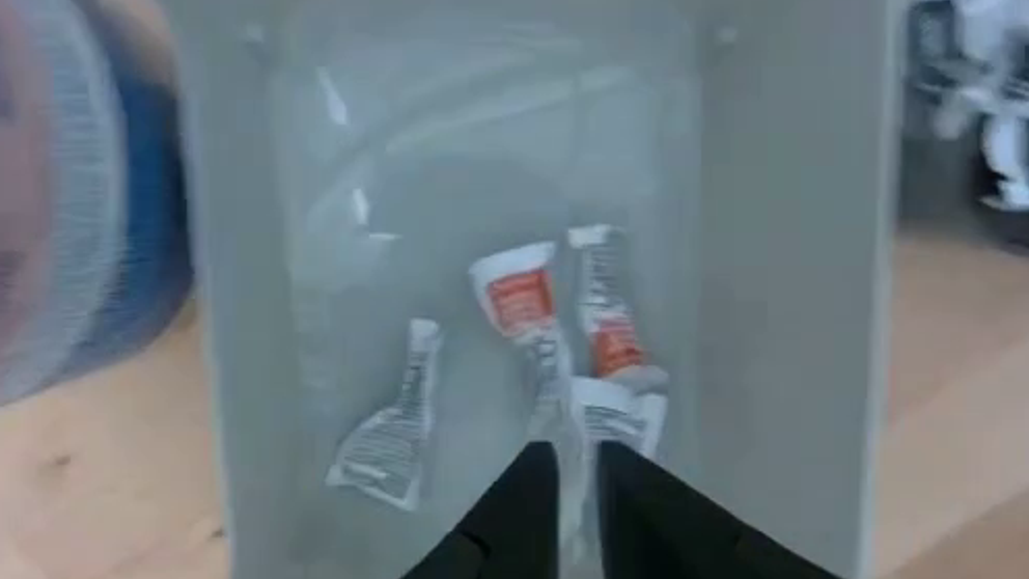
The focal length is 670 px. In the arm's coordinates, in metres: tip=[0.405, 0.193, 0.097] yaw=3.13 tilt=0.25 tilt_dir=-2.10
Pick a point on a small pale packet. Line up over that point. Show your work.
Small pale packet: at (569, 407)
Spot straight below the gripper: (505, 373)
Offset right in the image: about 0.018 m
Offset up in the image: about -0.010 m
Image right, in the arm's axes = (cos(yaw), sin(yaw)) = (cos(3.13), sin(3.13)) = (-1.000, 0.012)
Image up, in the arm's axes = (-sin(yaw), cos(yaw)) = (-0.012, -1.000)
Move = offset right * image right + offset up * image up = 0.018 * (-1.000, 0.012) + (-0.010) * (-0.012, -1.000) = (-0.018, 0.010) m
New position = tip + move = (0.405, 0.193) + (-0.018, 0.010) = (0.387, 0.203) m
Length of the move = sqrt((-0.018)^2 + 0.010^2) = 0.021 m
Lined up to begin with (within 0.02 m)? 0.021 >= 0.02, so no
